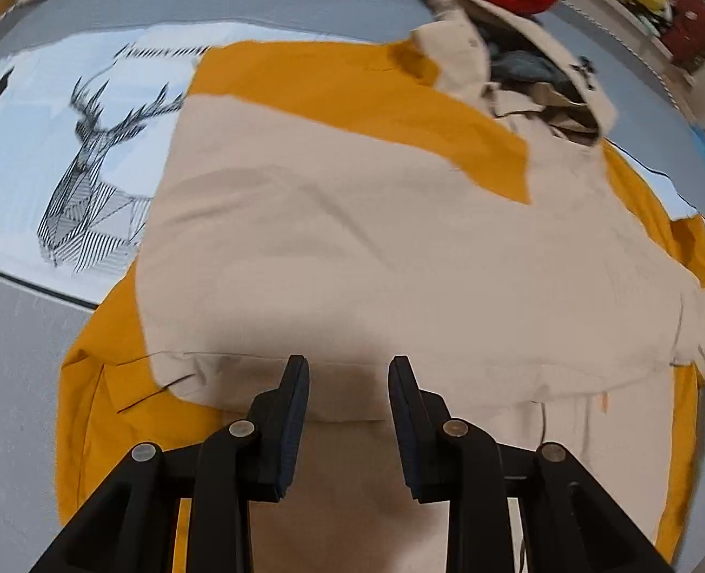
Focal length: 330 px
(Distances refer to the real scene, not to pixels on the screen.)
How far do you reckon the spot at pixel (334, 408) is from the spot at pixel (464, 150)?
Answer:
188 mm
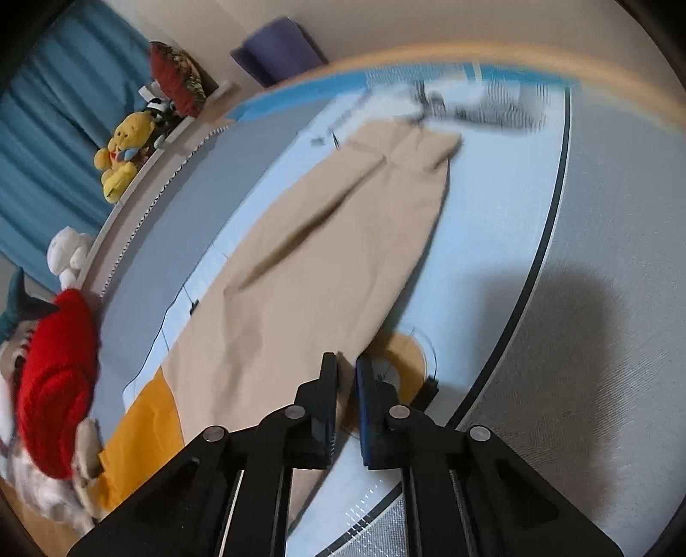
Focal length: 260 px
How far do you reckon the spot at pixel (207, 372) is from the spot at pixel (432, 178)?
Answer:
218 mm
